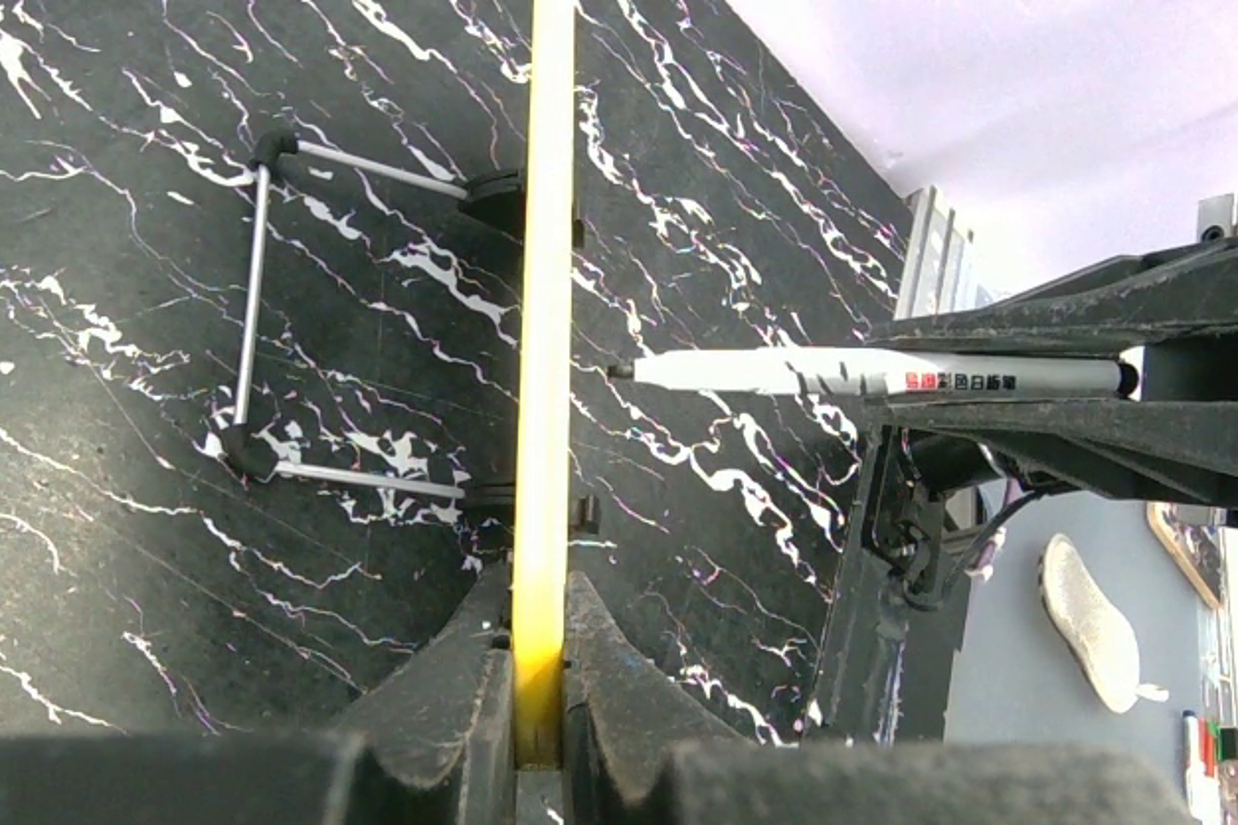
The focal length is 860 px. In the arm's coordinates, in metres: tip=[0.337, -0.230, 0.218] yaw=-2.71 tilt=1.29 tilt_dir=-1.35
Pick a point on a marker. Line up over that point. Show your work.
Marker: at (778, 370)
Going straight down, the gripper lands at: (212, 693)
Offset right in the image: about 0.050 m
Offset up in the image: about 0.049 m
Image right, in the arm's axes = (cos(yaw), sin(yaw)) = (cos(-2.71), sin(-2.71)) = (-0.908, -0.418)
Image up, in the arm's axes = (-sin(yaw), cos(yaw)) = (0.418, -0.908)
Move = offset right * image right + offset up * image up = 0.050 * (-0.908, -0.418) + 0.049 * (0.418, -0.908) = (-0.025, -0.065) m
Goal = tip + move = (0.337, -0.230) + (-0.025, -0.065) = (0.312, -0.295) m
Length of the move = sqrt((-0.025)^2 + (-0.065)^2) = 0.070 m
Lined up before the move (within 0.02 m)? 0.070 >= 0.02, so no
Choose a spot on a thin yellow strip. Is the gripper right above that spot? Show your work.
Thin yellow strip: at (544, 335)
Going straight down, the gripper lands at: (212, 693)
Offset right in the image: about -0.024 m (measured parallel to the ground, though from here the point appears right of the landing spot)
Offset up in the image: about 0.024 m
Image right, in the arm's axes = (cos(yaw), sin(yaw)) = (cos(-2.71), sin(-2.71)) = (-0.908, -0.418)
Image up, in the arm's axes = (-sin(yaw), cos(yaw)) = (0.418, -0.908)
Move = offset right * image right + offset up * image up = -0.024 * (-0.908, -0.418) + 0.024 * (0.418, -0.908) = (0.032, -0.012) m
Goal = tip + move = (0.337, -0.230) + (0.032, -0.012) = (0.369, -0.242) m
Length of the move = sqrt(0.032^2 + (-0.012)^2) = 0.034 m
Lined up (within 0.02 m)? 0.034 >= 0.02, so no
